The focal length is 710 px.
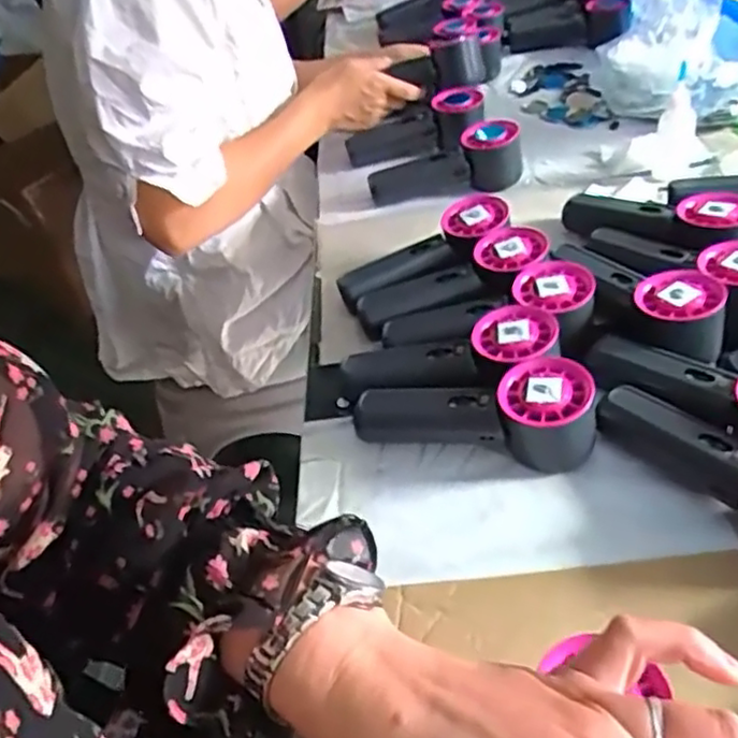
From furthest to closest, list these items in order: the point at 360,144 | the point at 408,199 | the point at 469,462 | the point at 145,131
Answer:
the point at 360,144 > the point at 408,199 > the point at 145,131 > the point at 469,462

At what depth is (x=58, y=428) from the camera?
311 millimetres

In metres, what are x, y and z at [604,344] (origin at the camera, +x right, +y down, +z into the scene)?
(0.165, -0.017, 0.495)

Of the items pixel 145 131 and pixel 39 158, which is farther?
pixel 39 158

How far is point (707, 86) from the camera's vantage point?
69.4 cm

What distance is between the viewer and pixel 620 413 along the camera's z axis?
452 millimetres

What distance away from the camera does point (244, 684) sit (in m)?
0.27

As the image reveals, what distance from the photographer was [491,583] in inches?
15.97

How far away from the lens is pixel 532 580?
0.40 metres

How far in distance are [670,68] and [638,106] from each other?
47 millimetres

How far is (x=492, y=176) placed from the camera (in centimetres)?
71.2

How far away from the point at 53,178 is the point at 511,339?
1506 millimetres

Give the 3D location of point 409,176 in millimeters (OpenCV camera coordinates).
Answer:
(44, -209, 762)

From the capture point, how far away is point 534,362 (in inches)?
17.93

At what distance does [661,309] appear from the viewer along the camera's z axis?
1.564 ft

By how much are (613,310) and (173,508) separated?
14.80 inches

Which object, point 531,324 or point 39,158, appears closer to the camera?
point 531,324

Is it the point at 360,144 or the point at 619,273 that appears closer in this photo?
the point at 619,273

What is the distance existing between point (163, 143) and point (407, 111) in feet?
1.01

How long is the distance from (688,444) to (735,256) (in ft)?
0.56

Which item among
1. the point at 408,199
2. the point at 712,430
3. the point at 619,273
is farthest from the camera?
the point at 408,199

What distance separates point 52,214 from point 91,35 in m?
1.17

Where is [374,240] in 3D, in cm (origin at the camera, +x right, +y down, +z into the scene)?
(0.5, -12.8, 69.7)
